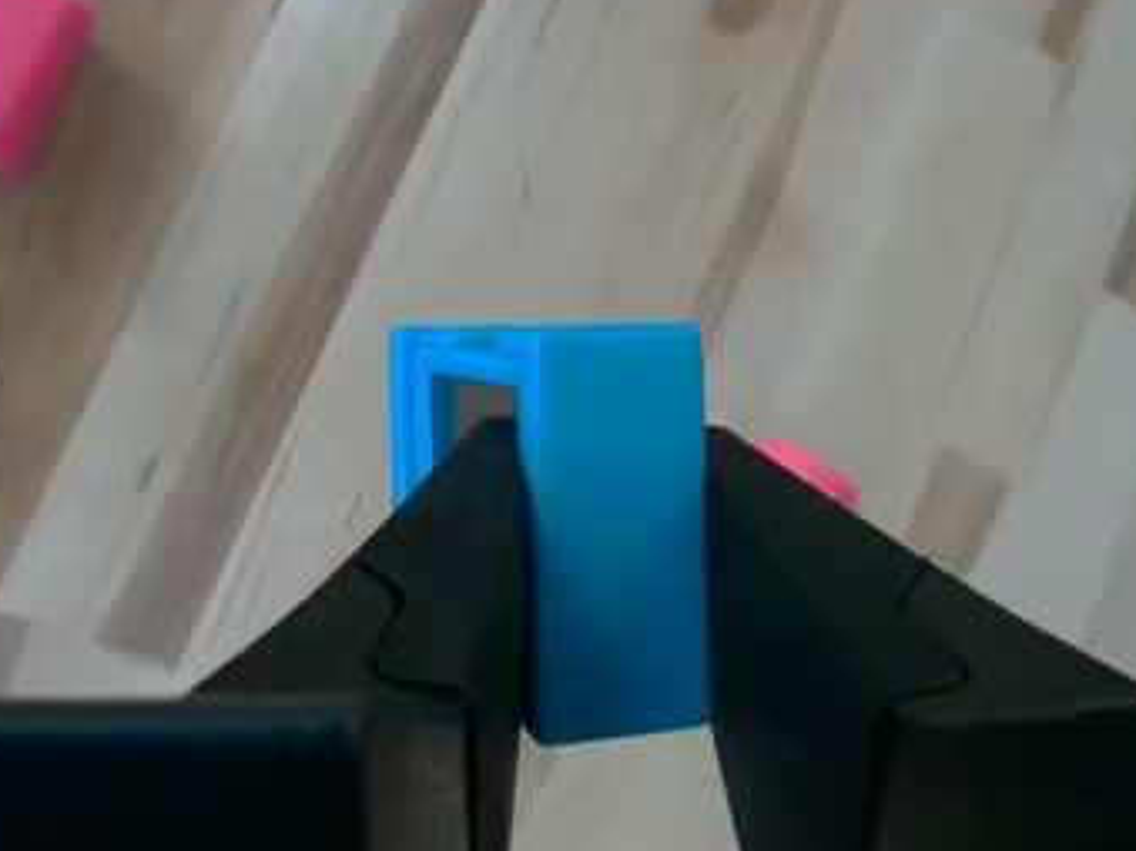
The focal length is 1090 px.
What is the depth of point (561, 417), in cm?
8.9
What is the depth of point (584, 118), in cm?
28.8
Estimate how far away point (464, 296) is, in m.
0.277
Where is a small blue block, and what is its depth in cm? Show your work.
Position in the image: (554, 531)
Endpoints: (546, 327), (551, 746)
Size in the image = sqrt((551 - 546)^2 + (746 - 327)^2) = 419 px
Actual size: about 3.4 cm
Distance = focal length * actual size / size in the image = 1090 * 3.4 / 419 = 8.8 cm
